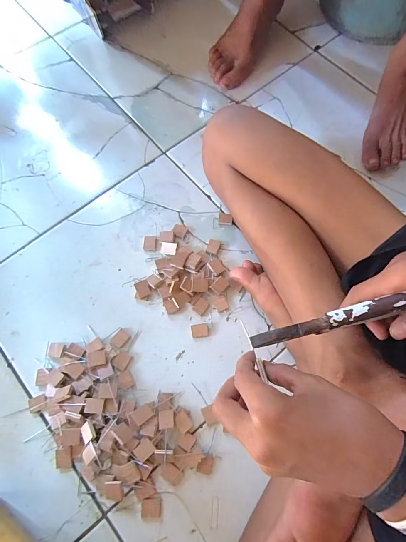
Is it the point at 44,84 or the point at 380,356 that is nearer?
the point at 380,356

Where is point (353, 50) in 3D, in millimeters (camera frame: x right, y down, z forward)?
(318, -462, 649)

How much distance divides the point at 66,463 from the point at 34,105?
0.641 metres

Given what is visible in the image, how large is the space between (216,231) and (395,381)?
1.085ft

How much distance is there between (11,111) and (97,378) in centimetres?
54.4

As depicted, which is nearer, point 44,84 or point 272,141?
point 272,141

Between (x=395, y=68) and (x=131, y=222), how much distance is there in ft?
1.630

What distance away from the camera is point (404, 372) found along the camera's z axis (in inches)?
12.04

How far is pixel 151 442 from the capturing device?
1.299ft

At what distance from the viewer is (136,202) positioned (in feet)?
1.797

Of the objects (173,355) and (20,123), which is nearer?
(173,355)

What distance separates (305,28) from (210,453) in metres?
0.836

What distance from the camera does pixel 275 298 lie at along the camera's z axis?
41.2cm

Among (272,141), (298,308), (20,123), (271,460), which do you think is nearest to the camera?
(271,460)

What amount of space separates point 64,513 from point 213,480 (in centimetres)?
19.3

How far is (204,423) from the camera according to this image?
1.351ft

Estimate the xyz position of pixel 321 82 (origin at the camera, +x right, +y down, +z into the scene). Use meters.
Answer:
(0.241, -0.376, 0.619)

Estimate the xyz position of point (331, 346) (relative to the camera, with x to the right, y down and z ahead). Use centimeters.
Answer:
(15.0, 8.9, 34.1)

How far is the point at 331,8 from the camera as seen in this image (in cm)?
64.6

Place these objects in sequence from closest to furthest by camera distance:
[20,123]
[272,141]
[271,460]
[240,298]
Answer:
[271,460] < [272,141] < [240,298] < [20,123]

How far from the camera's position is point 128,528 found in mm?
374

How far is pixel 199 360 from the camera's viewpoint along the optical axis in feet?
1.455

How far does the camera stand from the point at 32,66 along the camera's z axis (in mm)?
681
